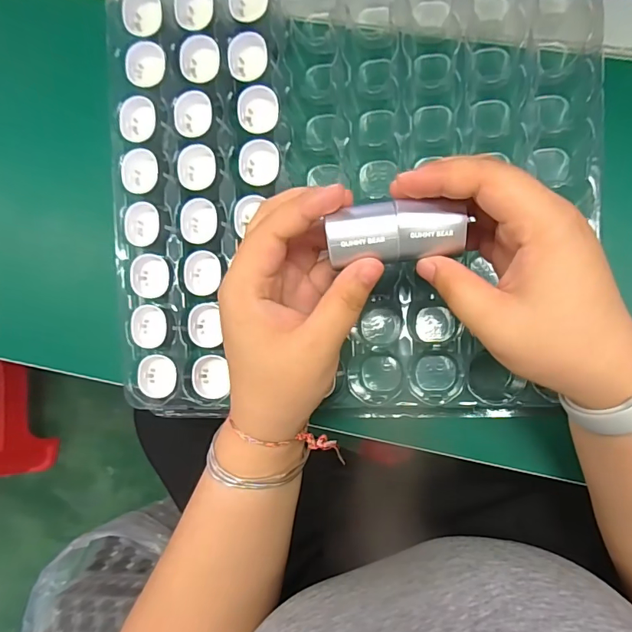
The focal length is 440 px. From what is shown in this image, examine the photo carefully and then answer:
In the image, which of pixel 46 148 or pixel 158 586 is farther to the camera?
pixel 46 148

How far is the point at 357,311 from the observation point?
9.16 inches

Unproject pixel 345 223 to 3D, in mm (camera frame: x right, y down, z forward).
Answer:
(18, -43, 229)

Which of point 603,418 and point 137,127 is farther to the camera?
point 137,127

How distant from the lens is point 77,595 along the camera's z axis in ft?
2.598

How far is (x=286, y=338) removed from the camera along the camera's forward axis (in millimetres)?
233

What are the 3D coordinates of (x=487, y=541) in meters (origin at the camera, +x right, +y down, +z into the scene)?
(0.103, 0.135, 0.232)

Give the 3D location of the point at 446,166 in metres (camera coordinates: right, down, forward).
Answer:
(0.060, -0.064, 0.202)

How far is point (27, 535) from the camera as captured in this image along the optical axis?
122.9 centimetres

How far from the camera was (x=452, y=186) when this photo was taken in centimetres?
20.1

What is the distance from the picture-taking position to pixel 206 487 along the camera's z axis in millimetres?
273

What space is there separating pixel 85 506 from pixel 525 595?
1.320 meters

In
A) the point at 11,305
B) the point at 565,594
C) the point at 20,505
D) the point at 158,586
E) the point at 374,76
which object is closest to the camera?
the point at 565,594

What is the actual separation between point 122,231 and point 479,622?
1.104 ft

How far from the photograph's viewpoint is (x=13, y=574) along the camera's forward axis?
1246 millimetres

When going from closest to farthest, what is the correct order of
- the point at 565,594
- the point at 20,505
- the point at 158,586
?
the point at 565,594, the point at 158,586, the point at 20,505

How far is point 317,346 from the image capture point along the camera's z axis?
23.1cm

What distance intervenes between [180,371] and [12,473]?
112.9cm

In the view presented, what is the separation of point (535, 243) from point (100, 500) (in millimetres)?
1354

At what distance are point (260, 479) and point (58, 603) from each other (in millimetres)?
784

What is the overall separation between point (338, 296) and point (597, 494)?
204mm

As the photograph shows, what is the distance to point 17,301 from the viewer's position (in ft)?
1.887

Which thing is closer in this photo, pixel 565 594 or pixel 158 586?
pixel 565 594
